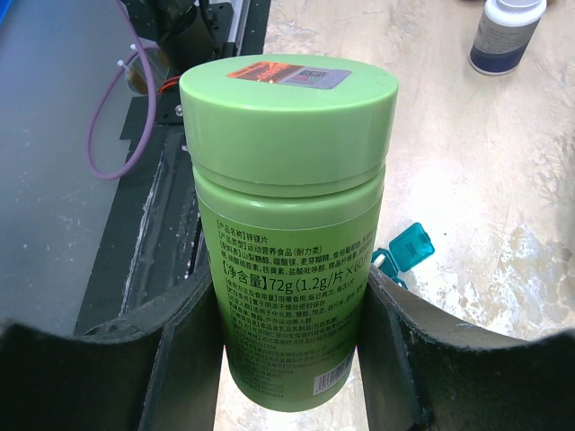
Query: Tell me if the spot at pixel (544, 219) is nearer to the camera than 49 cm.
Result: Yes
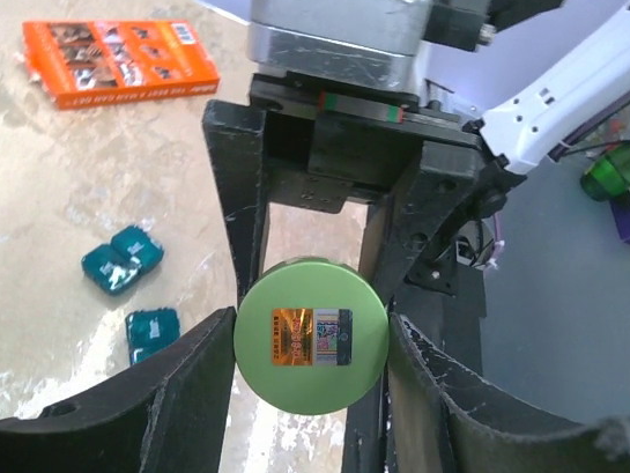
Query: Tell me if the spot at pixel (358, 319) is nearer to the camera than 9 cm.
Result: No
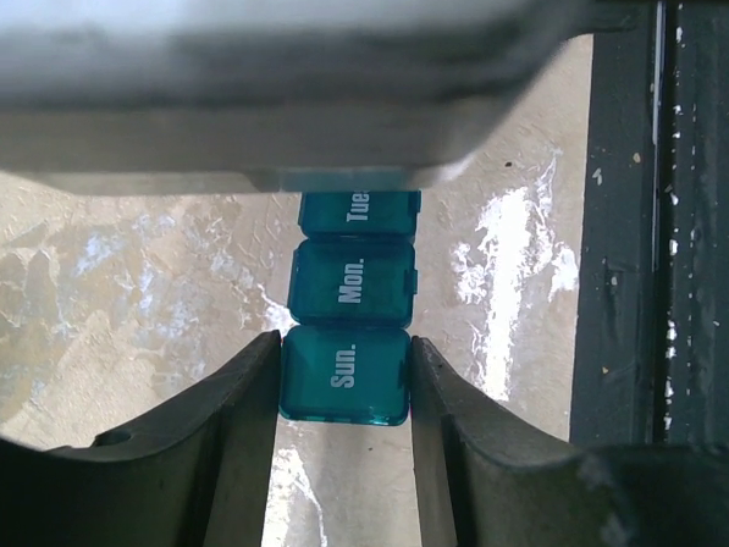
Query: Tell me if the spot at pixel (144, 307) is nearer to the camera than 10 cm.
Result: No
